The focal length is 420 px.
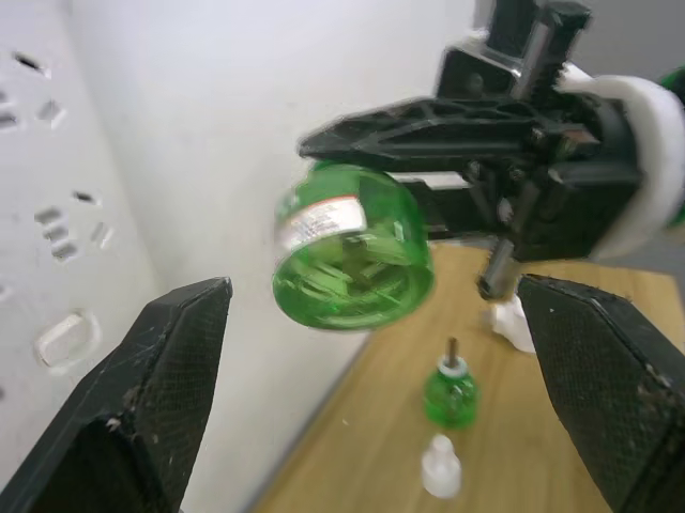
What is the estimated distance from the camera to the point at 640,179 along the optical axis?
0.412 feet

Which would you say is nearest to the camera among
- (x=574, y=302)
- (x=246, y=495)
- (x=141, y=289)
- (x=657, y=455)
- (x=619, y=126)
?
(x=657, y=455)

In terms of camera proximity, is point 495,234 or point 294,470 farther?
point 294,470

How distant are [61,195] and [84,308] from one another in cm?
4.0

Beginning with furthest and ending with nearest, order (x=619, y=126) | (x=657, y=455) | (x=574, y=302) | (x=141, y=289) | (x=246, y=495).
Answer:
1. (x=246, y=495)
2. (x=141, y=289)
3. (x=619, y=126)
4. (x=574, y=302)
5. (x=657, y=455)

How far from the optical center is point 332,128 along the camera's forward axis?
0.444ft

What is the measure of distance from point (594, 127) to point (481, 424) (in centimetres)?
27.5

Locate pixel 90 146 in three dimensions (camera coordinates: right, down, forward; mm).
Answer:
(-83, -36, 141)

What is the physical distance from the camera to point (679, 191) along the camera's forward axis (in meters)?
0.125

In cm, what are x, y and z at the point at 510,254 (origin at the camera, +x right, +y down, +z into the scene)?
(6.3, 0.0, 15.5)

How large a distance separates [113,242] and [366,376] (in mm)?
296

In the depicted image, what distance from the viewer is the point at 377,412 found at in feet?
1.193

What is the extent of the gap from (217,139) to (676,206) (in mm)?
197

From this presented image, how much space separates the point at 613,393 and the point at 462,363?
284 mm

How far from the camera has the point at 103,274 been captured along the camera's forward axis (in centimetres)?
15.1

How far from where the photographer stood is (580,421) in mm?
76

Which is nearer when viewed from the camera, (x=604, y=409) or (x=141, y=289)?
(x=604, y=409)

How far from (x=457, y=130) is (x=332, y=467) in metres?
0.279

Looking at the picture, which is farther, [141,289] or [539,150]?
[141,289]

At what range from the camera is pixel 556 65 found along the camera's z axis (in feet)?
0.452

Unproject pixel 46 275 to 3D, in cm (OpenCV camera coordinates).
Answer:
(-9.2, 0.7, 13.2)

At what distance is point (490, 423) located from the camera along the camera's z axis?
1.114 ft

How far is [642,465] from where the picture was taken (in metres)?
0.061
